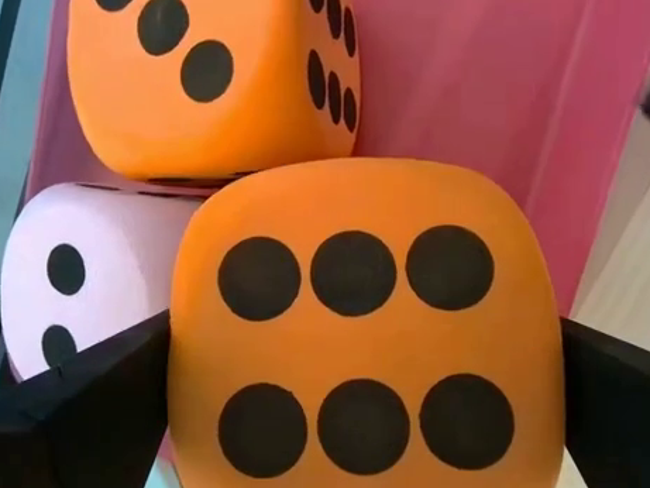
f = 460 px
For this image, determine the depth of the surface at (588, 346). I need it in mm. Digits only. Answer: 87
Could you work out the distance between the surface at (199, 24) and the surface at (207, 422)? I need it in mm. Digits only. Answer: 103
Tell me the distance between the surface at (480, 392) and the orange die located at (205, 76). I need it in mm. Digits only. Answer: 104
